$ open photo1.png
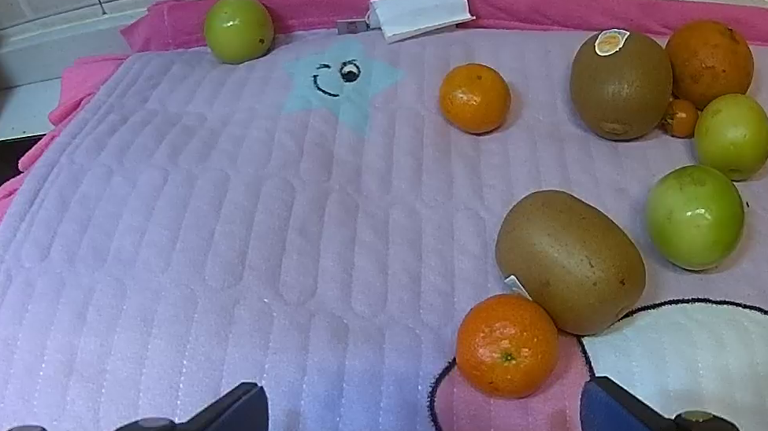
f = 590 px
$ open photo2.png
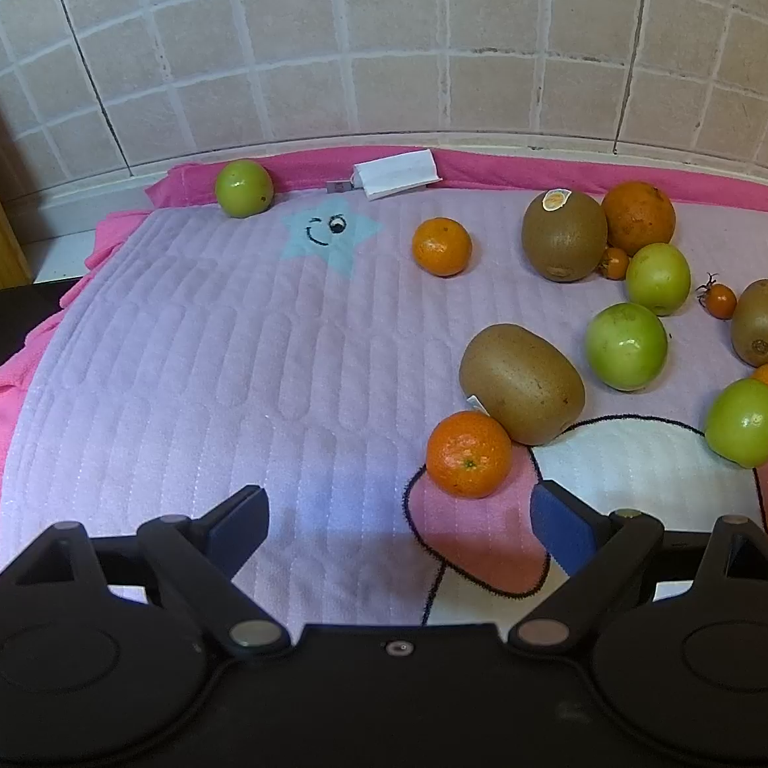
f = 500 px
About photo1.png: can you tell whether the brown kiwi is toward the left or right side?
right
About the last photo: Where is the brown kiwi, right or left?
right
